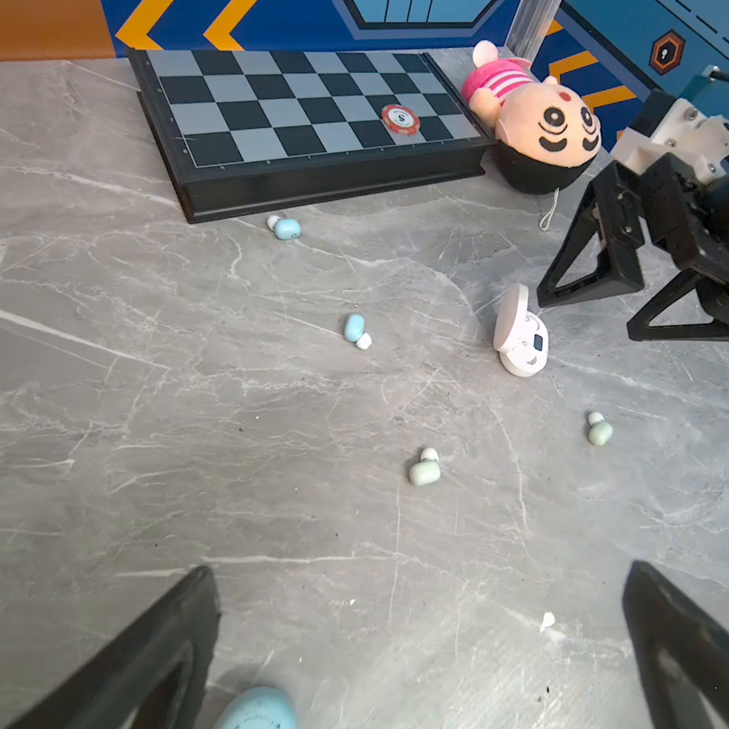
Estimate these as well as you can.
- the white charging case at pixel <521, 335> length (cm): 7
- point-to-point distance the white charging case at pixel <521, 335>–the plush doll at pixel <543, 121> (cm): 22
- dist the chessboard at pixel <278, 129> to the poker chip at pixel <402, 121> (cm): 12
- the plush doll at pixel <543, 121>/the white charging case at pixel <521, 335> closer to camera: white charging case
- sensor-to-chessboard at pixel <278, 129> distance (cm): 36
